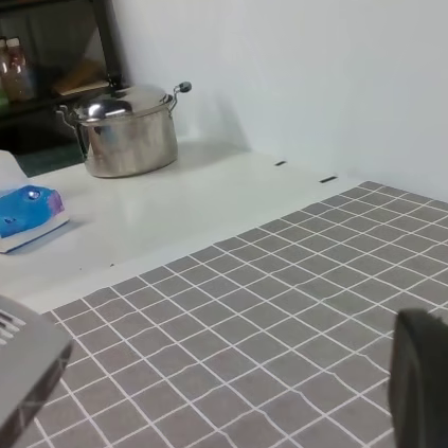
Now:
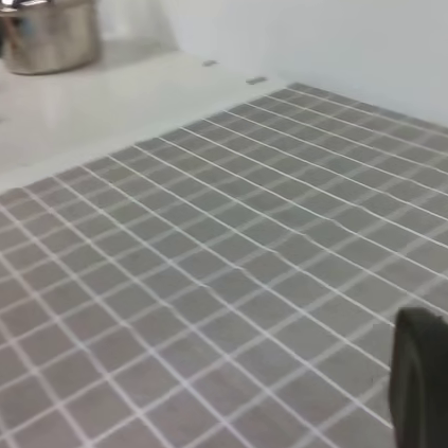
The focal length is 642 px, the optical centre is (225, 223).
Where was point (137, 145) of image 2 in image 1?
[216, 245]
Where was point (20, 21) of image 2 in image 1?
[102, 129]
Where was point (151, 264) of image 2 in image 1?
[239, 364]
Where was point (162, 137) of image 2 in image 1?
[240, 236]
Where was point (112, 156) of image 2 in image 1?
[193, 256]
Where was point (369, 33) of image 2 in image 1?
[440, 134]
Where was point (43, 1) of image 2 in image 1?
[124, 111]
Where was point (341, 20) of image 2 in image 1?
[412, 122]
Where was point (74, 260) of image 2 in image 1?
[163, 359]
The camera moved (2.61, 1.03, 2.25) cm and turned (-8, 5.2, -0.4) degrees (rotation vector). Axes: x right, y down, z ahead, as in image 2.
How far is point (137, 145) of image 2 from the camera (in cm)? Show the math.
Same point in image 1: (216, 245)
Lens distortion: small
With the camera's turn undone = (216, 245) rotated by (8, -5.2, 0.4) degrees = (157, 155)
Disparity in x = 157 - 137 = 20 px
Pixels from centre = 157 - 225 = -68 px
Depth = (focal length × move right - pixels from centre × move ahead) / disparity = (642 × 2.61 - (-68) × 2.25) / 20 = (1675.62 - (-153)) / 20 = 1828.62 / 20 = 91.4 cm
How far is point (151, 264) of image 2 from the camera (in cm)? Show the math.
Same point in image 1: (239, 364)
Lens distortion: small
With the camera's turn undone = (239, 364) rotated by (8, -5.2, 0.4) degrees = (180, 272)
Disparity in x = 180 - 151 = 29 px
Pixels from centre = 180 - 225 = -45 px
Depth = (focal length × move right - pixels from centre × move ahead) / disparity = (642 × 2.61 - (-45) × 2.25) / 29 = (1675.62 - (-101.25)) / 29 = 1776.87 / 29 = 61.3 cm
